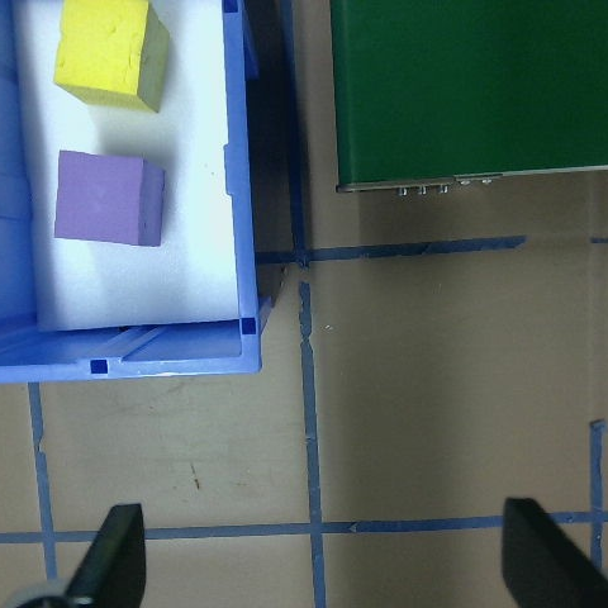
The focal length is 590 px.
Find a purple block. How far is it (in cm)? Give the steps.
Position in the image: (109, 195)
Endpoints: (57, 194), (163, 203)
Apparent size = √((163 - 57)² + (203 - 194)²) = 106 px
True size ≈ 7.9 cm
Depth = focal length · true size / apparent size = 590 · 7.9 / 106 = 44.0 cm
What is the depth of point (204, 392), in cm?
51.5
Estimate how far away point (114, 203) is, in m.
0.406
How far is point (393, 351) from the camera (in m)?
0.501
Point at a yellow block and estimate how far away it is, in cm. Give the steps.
Position in the image: (109, 53)
Endpoints: (58, 45), (166, 58)
Apparent size = √((166 - 58)² + (58 - 45)²) = 109 px
True size ≈ 7.8 cm
Depth = focal length · true size / apparent size = 590 · 7.8 / 109 = 42.2 cm
